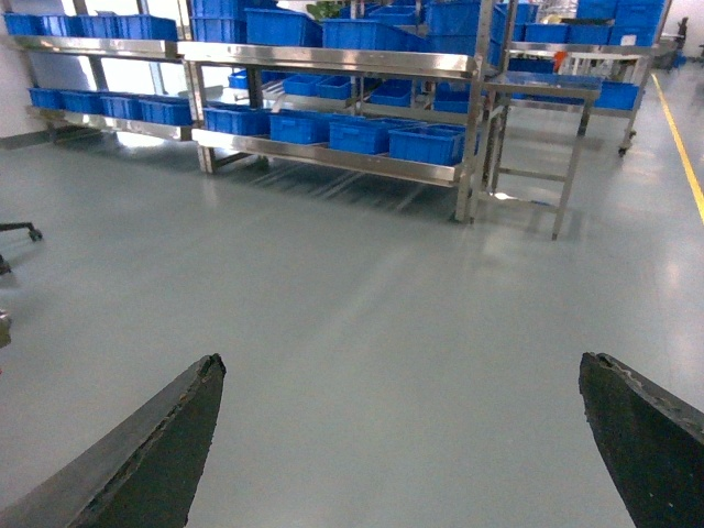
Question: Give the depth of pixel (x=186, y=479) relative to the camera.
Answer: 8.4 centimeters

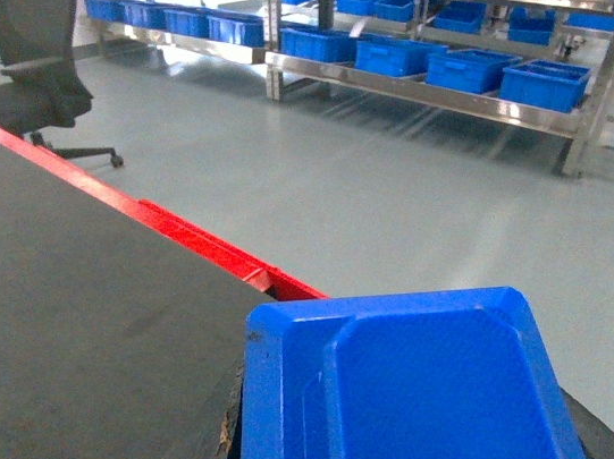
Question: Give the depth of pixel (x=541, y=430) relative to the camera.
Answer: 6.0 centimeters

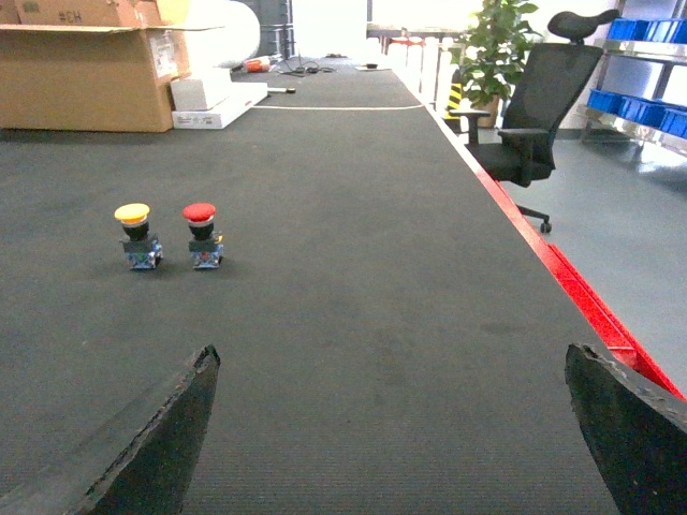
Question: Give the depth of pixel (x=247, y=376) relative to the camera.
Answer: 39.0 centimeters

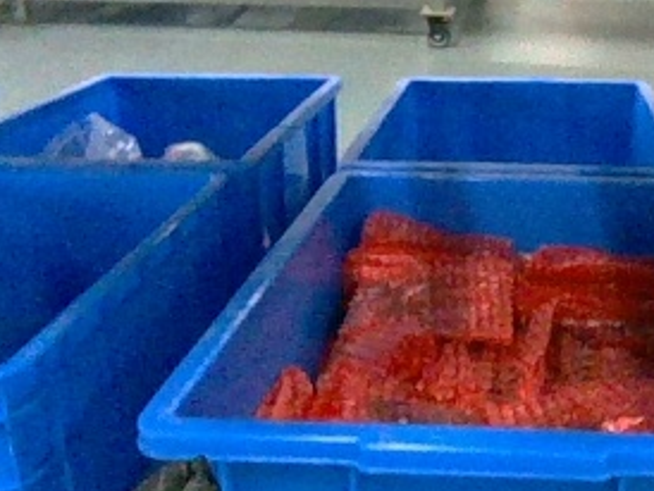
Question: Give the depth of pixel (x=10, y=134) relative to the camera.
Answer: 118.3 centimeters

